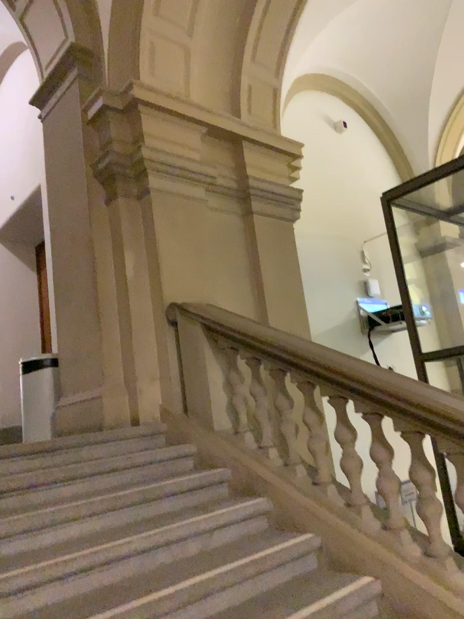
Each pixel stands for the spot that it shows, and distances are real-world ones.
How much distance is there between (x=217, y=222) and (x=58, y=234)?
4.40 feet

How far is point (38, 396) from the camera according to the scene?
14.0ft

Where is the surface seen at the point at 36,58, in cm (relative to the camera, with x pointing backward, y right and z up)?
(-468, -177, 222)

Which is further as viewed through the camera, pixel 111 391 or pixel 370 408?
pixel 111 391

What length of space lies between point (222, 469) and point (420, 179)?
122 inches

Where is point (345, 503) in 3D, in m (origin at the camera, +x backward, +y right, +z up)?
(-2.63, 0.59, -1.02)

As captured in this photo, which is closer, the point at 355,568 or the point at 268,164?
the point at 355,568

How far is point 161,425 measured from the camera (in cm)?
361

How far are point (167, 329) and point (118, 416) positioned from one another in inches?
27.4

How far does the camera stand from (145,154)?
13.0 feet

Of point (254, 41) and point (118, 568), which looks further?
point (254, 41)

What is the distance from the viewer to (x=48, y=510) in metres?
2.45

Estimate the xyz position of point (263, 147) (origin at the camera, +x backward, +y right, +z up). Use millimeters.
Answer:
(-4770, 302, 1440)

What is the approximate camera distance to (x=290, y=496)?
2.69 metres

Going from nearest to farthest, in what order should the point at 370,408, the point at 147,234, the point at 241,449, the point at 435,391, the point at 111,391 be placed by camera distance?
the point at 435,391, the point at 370,408, the point at 241,449, the point at 111,391, the point at 147,234

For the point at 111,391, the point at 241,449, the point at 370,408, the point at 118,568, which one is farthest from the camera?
the point at 111,391

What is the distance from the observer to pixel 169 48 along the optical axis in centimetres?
431

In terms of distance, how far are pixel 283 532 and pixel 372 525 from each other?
483 mm

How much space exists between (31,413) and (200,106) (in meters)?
2.96

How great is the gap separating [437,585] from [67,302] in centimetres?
318

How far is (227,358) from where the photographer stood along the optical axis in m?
3.43

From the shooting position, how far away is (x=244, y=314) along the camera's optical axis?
4.48m

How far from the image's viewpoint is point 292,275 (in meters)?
4.69
